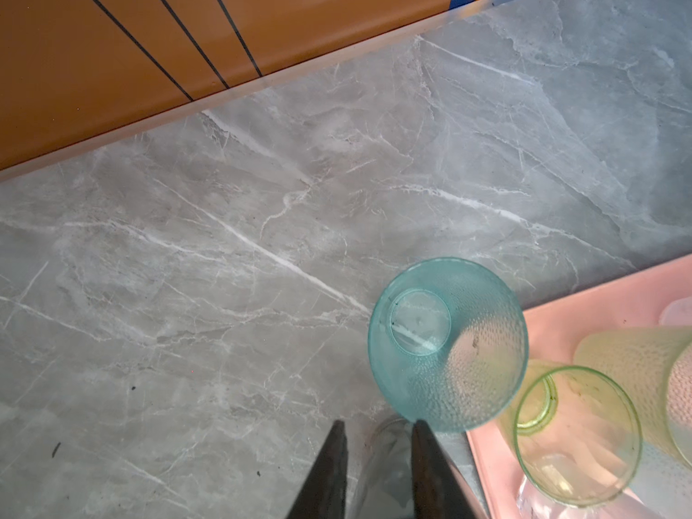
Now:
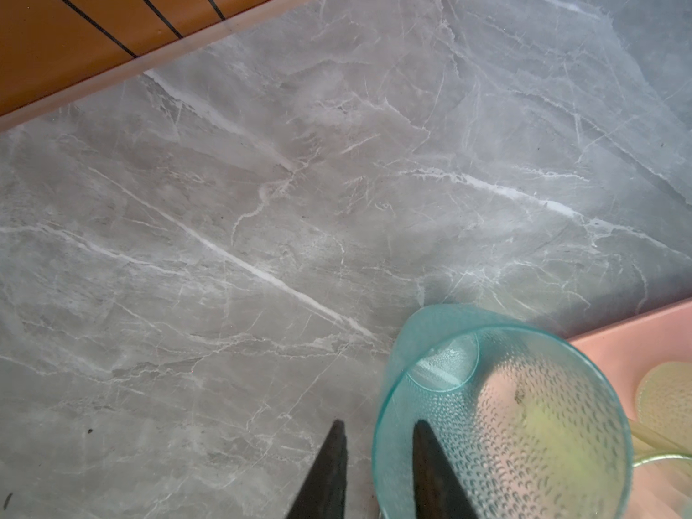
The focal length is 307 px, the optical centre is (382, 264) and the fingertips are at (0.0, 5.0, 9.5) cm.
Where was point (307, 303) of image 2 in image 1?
[317, 285]
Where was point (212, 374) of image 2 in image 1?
[238, 341]
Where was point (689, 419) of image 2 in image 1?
[610, 366]
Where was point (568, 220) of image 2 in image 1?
[516, 224]
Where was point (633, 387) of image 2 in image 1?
[571, 351]
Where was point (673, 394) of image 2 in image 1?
[600, 353]
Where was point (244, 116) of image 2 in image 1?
[275, 144]
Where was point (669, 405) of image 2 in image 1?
[597, 360]
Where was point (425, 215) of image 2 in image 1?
[409, 218]
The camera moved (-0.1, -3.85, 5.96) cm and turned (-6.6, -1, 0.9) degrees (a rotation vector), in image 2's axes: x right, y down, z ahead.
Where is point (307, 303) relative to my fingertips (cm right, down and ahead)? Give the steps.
Same point in image 1: (317, 285)
Lens distortion: small
With the camera's turn undone = (317, 285) rotated by (6.6, 1, -0.9) degrees = (323, 251)
Shift in y = 251 - 303 = -52 px
Pixels from centre = 251 - 264 = -13 px
Depth = (focal length * move down - pixels from centre * move ahead) / shift = (307 * (-3.85) - (-13) * 5.96) / (-52) = (-1181.95 - (-77.48)) / (-52) = -1104.47 / (-52) = 21.2 cm
Right of the camera = (x - centre x) * depth / focal length = (307 - 382) * 21.2 / 307 = -5.2 cm
Down from the camera = (y - centre y) * depth / focal length = (303 - 264) * 21.2 / 307 = 2.7 cm
Offset = (right, down, depth) - fingertips = (-5.2, 2.7, 21.2) - (0.0, 5.0, 9.5) = (-5.2, -2.3, 11.7) cm
Between the fingers? no
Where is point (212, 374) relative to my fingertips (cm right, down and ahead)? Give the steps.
Same point in image 1: (238, 341)
Lens distortion: small
With the camera's turn undone = (238, 341) rotated by (6.6, 1, -0.9) degrees = (248, 306)
Shift in y = 306 - 374 = -68 px
Pixels from centre = 306 - 264 = 42 px
Depth = (focal length * move down - pixels from centre * move ahead) / shift = (307 * (-3.85) - 42 * 5.96) / (-68) = (-1181.95 - 250.32) / (-68) = -1432.27 / (-68) = 21.1 cm
Right of the camera: about -11.7 cm
Down from the camera: about 7.1 cm
Offset = (right, down, depth) - fingertips = (-11.7, 7.1, 21.1) - (0.0, 5.0, 9.5) = (-11.7, 2.1, 11.6) cm
Between the fingers? no
